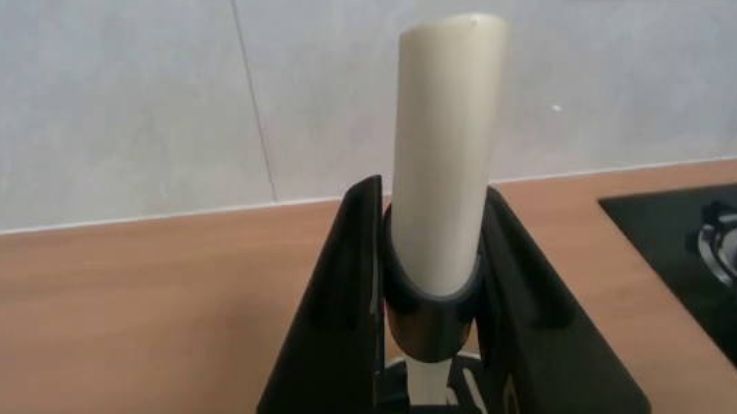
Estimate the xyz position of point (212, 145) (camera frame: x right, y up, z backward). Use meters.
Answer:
(-0.211, 0.085, -0.625)

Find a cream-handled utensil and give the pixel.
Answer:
(449, 128)

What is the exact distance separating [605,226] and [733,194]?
0.803 ft

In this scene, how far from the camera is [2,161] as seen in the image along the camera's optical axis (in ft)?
2.01

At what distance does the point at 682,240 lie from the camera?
0.59 meters

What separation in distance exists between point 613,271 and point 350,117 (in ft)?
1.31

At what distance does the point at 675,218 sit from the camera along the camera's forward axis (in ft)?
2.06

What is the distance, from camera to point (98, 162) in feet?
2.06

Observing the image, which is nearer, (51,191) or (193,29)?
(193,29)

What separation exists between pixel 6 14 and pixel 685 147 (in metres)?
0.94

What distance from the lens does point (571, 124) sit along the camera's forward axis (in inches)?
26.10

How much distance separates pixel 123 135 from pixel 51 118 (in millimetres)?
81

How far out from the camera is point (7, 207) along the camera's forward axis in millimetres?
657

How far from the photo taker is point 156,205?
67.7 centimetres

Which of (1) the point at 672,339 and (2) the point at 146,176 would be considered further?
(2) the point at 146,176

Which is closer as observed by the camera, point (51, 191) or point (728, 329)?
point (728, 329)

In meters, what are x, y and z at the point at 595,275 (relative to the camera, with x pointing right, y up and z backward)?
(0.287, -0.087, -0.551)

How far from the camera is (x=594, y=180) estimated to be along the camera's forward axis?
0.70m
